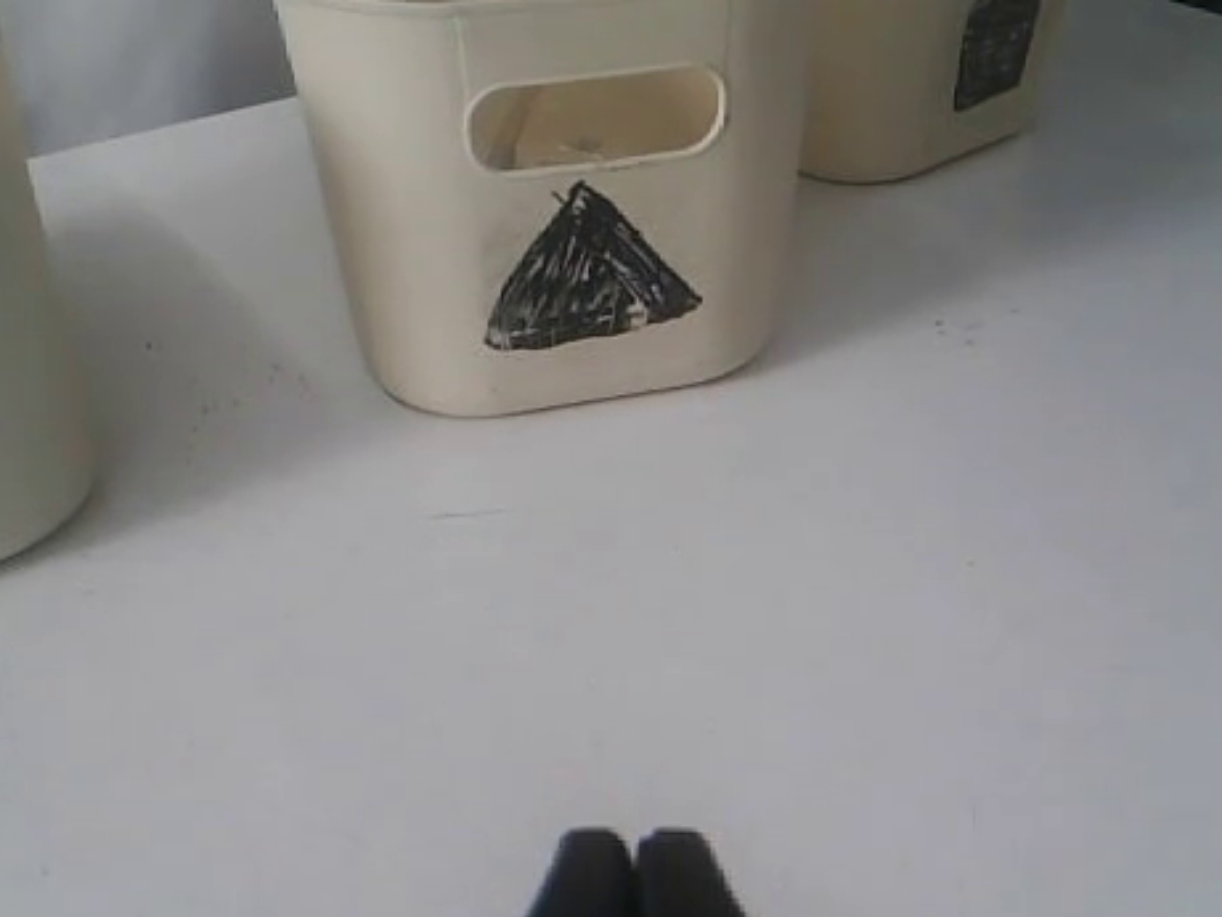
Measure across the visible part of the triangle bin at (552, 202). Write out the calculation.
Actual size ~ 15.8 cm
Edges: (327, 209), (791, 209)
Apparent size = 791 - 327 = 464 px
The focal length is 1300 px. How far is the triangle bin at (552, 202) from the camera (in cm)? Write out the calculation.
Distance from the camera = focal length * actual size / apparent size = 1300 * 15.8 / 464 = 44.3 cm
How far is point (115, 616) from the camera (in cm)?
38.4
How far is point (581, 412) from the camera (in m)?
0.472
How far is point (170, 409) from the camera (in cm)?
48.1
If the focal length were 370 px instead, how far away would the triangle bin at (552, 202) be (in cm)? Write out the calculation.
Distance from the camera = focal length * actual size / apparent size = 370 * 15.8 / 464 = 12.6 cm
